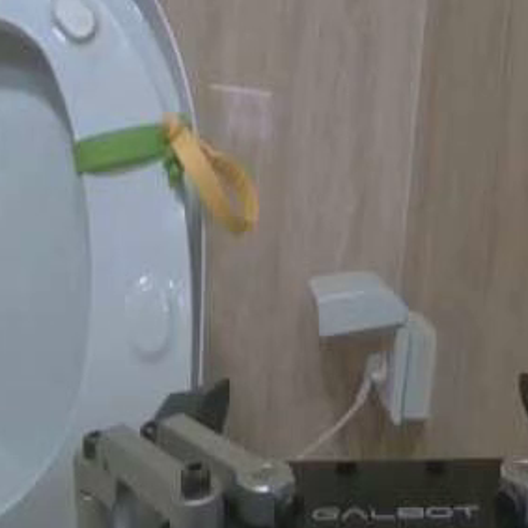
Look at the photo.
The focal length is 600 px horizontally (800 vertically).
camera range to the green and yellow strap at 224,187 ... 502 mm
